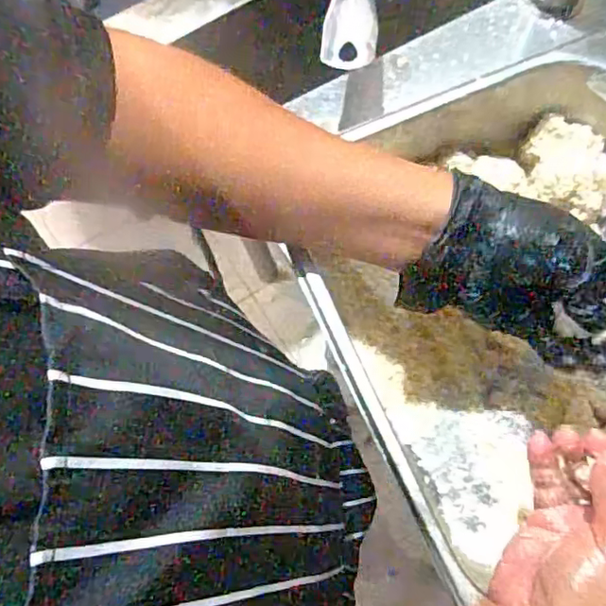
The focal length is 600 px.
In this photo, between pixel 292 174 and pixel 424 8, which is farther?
pixel 424 8

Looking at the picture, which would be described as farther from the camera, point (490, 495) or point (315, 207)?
point (490, 495)

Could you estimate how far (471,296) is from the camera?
1.079 ft

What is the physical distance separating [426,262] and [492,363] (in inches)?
5.50

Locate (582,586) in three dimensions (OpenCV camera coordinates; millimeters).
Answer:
(126, 128, 252)

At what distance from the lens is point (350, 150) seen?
1.038 ft

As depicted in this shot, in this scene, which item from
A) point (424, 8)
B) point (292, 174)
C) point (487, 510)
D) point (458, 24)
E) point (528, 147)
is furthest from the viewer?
point (424, 8)

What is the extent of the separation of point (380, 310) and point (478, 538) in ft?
0.559

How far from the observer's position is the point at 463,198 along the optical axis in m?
0.309

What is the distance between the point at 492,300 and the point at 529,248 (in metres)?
0.037

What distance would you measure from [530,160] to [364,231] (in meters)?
0.202

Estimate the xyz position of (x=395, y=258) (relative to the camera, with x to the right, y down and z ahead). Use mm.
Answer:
(52, -24, 328)

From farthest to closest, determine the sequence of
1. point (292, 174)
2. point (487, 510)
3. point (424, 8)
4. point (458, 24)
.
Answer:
point (424, 8) > point (458, 24) > point (487, 510) > point (292, 174)

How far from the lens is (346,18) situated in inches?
16.48

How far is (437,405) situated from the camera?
425 millimetres

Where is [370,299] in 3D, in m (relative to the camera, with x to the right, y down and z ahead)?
(0.048, -0.002, 0.413)

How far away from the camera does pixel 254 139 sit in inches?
11.89

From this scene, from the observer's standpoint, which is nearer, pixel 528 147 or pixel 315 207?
pixel 315 207

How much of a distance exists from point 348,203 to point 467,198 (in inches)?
2.43

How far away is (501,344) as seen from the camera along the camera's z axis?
424 mm

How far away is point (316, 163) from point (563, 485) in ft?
0.725

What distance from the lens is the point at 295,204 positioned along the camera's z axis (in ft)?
1.043

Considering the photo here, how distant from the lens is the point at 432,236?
1.045ft
